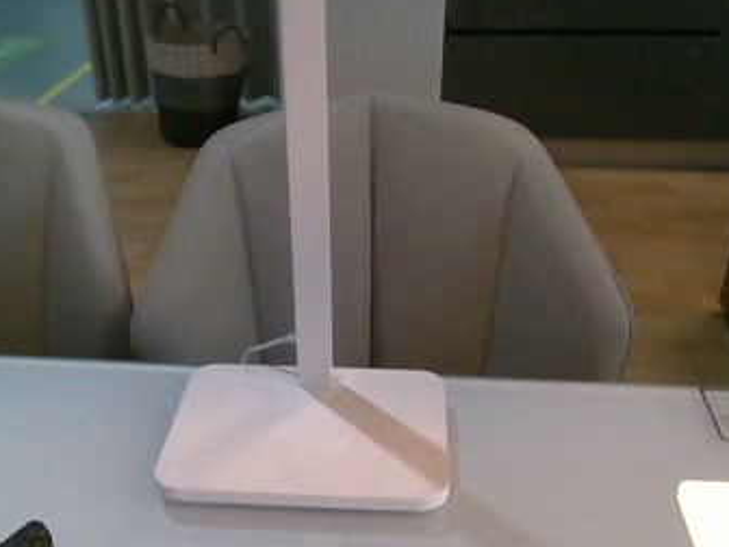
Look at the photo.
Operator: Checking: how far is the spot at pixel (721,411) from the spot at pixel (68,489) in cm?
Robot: around 54.3 centimeters
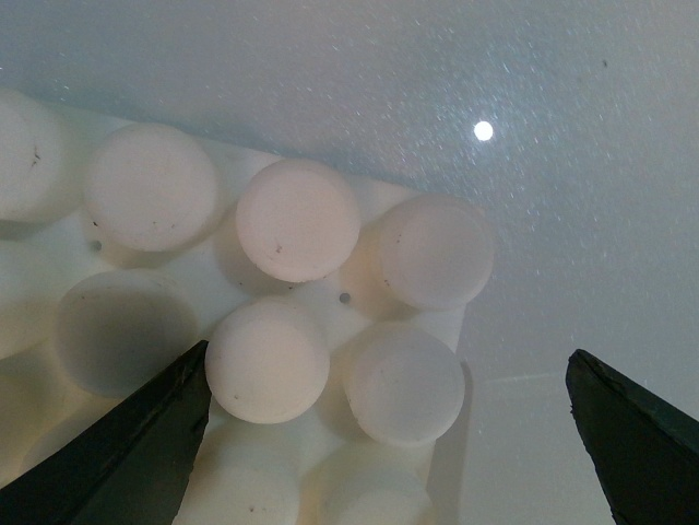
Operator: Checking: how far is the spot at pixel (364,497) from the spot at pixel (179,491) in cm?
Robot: around 4.0 centimeters
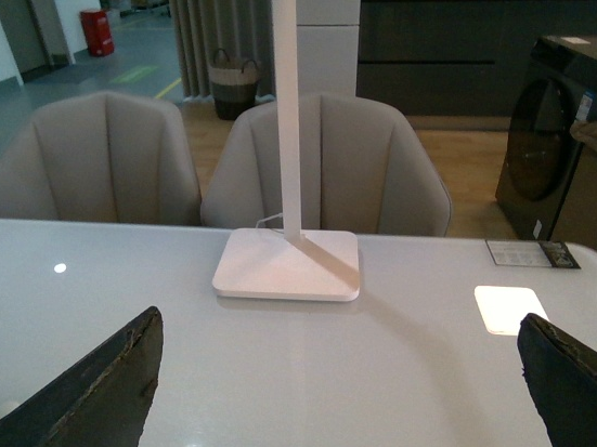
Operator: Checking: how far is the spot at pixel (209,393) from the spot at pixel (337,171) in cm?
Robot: around 58.3 centimeters
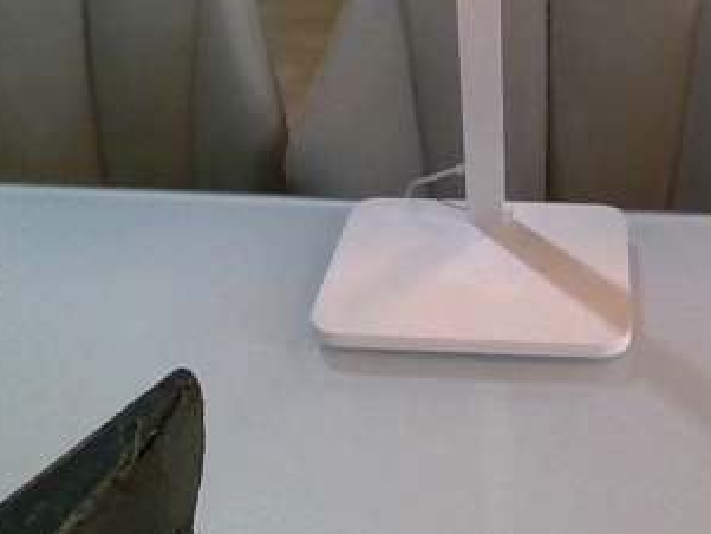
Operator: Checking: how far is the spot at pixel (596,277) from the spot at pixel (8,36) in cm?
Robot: around 70.5 centimeters
